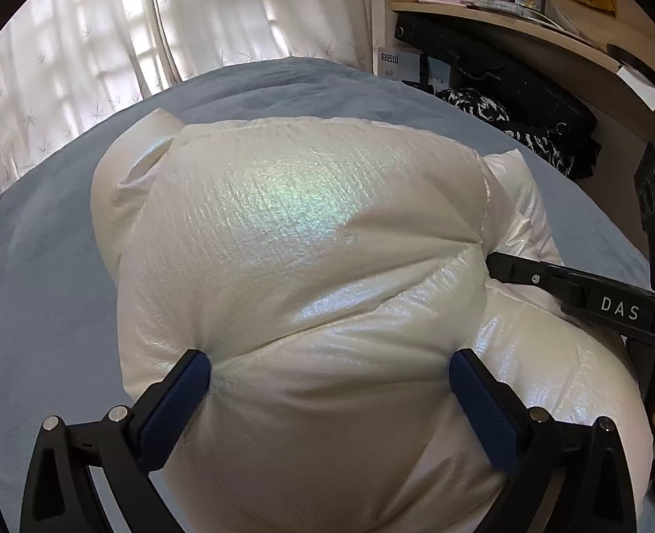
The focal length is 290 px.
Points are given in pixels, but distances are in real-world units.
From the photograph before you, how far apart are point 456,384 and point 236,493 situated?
102 millimetres

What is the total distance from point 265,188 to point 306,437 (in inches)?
3.94

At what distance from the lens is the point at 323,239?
0.11 metres

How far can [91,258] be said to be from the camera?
26.4 cm

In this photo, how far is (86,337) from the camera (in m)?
0.20

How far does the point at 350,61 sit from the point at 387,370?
3.866 feet

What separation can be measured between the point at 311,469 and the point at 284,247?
3.44 inches

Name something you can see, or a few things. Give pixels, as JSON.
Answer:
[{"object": "blue bed", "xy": [36, 284]}]

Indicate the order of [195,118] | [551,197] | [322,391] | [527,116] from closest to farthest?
[322,391]
[551,197]
[195,118]
[527,116]

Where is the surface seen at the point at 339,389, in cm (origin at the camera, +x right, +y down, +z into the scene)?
(0.4, 4.3, 9.4)

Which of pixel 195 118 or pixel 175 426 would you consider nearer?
pixel 175 426

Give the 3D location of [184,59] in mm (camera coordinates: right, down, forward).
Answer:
(-521, -760, 749)

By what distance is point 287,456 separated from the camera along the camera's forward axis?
0.09m

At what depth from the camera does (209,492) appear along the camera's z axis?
0.09 meters

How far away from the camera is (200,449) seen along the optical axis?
91 millimetres

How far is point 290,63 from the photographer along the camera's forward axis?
2.479 ft

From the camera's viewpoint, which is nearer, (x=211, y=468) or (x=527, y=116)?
(x=211, y=468)

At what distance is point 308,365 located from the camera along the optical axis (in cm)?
9.4
